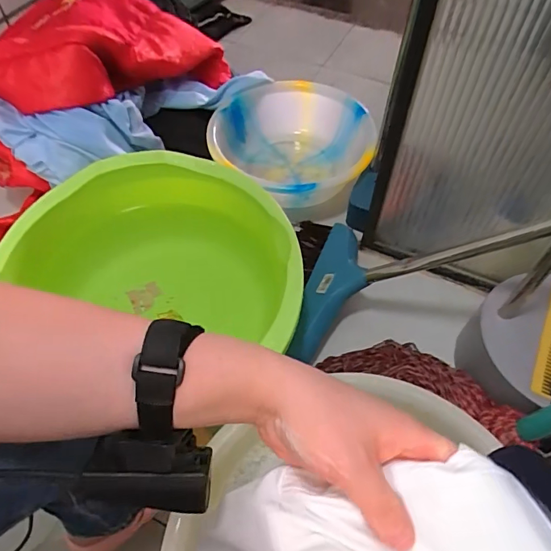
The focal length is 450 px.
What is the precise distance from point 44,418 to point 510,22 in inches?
25.45

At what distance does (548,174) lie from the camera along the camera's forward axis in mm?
645

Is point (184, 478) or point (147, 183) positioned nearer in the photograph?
point (184, 478)

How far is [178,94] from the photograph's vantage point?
948 millimetres

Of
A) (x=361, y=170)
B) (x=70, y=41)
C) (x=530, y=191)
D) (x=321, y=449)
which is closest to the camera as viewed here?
(x=321, y=449)

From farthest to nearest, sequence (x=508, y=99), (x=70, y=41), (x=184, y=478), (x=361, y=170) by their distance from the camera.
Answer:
(x=361, y=170) → (x=70, y=41) → (x=508, y=99) → (x=184, y=478)

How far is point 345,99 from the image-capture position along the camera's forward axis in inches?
39.96

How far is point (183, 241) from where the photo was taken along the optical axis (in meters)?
0.823

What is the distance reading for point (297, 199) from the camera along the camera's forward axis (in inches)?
35.90

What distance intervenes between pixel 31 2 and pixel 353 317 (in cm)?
92.0

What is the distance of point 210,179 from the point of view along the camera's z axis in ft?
2.536

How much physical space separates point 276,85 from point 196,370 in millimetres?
923

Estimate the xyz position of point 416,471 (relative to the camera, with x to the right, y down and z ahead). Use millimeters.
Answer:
(74, 103, 234)

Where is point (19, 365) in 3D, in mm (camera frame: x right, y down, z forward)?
(-135, 47, 235)

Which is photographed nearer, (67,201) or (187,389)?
(187,389)

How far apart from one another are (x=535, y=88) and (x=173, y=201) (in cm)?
57.3

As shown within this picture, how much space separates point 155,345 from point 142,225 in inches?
23.72

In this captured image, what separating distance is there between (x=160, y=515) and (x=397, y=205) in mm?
636

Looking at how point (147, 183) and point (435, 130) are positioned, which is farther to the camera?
point (147, 183)

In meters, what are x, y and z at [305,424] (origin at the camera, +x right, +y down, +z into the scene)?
(0.016, 0.077, 0.232)

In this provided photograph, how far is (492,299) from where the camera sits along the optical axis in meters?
0.701

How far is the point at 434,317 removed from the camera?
0.823 metres

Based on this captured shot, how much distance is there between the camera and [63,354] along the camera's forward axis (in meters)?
0.242
